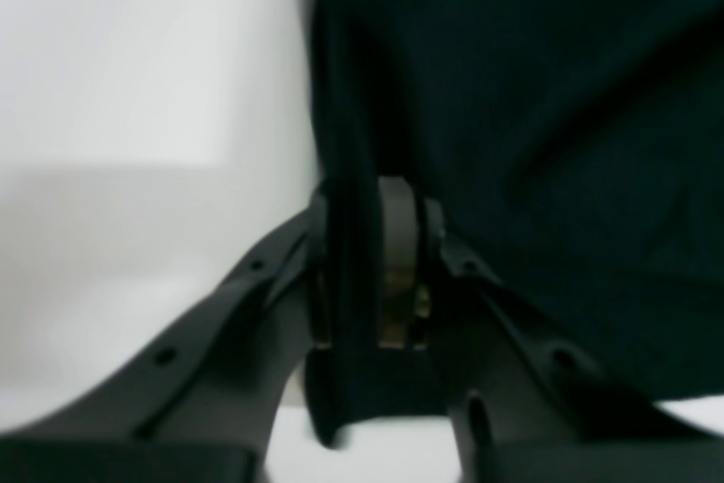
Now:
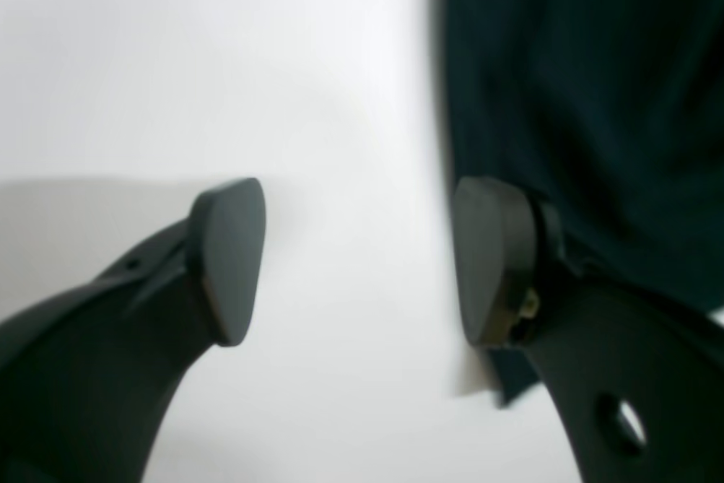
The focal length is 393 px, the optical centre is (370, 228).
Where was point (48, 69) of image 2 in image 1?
[281, 156]
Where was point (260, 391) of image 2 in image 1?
[390, 433]
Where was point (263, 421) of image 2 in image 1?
[387, 462]
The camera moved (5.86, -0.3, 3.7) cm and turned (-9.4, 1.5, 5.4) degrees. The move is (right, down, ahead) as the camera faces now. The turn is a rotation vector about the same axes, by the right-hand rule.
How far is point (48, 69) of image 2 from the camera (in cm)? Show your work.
In image 1: (281, 156)
Lens distortion: small
Without the rotation = (281, 156) rotated by (9.4, -1.5, -5.4) degrees = (256, 96)
Shift in x = 256 - 48 = 208 px
Pixels from centre = 256 - 370 = -114 px
Depth = (focal length * move right - pixels from centre * move ahead) / shift = (393 * 5.86 - (-114) * 3.7) / 208 = (2302.98 - (-421.8)) / 208 = 2724.78 / 208 = 13.1 cm
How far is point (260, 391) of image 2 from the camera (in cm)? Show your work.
In image 1: (390, 433)
Lens distortion: small
Without the rotation = (390, 433) rotated by (9.4, -1.5, -5.4) degrees = (394, 355)
Shift in x = 394 - 260 = 134 px
Pixels from centre = 394 - 370 = 24 px
Depth = (focal length * move right - pixels from centre * move ahead) / shift = (393 * 5.86 - 24 * 3.7) / 134 = (2302.98 - 88.8) / 134 = 2214.18 / 134 = 16.5 cm
